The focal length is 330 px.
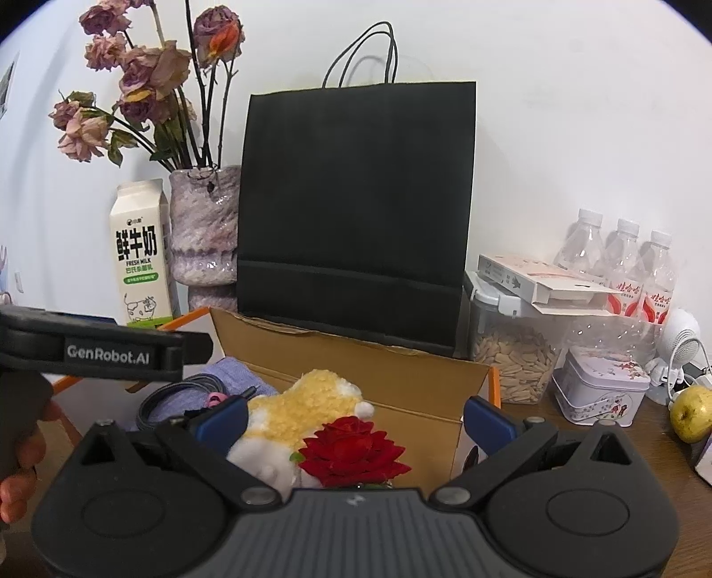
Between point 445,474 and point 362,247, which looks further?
point 362,247

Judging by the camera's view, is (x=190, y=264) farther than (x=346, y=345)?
Yes

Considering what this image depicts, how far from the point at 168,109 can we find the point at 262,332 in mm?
275

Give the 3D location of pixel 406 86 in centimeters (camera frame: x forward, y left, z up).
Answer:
(24.9, -4.6, 21.9)

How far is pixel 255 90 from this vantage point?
0.383 metres

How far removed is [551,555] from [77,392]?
32.3 cm

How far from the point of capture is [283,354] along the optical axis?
349mm

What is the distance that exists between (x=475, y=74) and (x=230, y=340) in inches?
17.73

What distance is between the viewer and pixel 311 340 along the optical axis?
0.328m

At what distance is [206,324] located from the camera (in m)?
0.362

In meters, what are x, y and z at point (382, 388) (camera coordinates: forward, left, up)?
(0.317, -0.024, -0.065)

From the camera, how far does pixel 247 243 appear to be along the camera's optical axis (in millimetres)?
354

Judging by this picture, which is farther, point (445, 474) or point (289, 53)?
point (289, 53)

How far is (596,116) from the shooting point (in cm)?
27.8

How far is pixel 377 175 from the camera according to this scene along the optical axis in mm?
289

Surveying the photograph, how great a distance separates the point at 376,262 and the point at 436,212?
77mm

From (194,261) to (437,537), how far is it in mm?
393

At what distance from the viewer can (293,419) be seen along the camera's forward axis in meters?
0.208

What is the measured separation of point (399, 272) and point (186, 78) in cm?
32.1

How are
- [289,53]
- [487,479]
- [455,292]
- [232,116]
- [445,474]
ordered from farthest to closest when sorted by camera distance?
[232,116] → [289,53] → [455,292] → [445,474] → [487,479]

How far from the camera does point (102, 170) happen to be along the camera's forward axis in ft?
1.662

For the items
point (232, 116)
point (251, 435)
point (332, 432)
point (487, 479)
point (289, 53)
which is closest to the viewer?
point (487, 479)

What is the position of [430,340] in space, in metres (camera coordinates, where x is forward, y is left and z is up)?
(0.324, -0.072, -0.019)
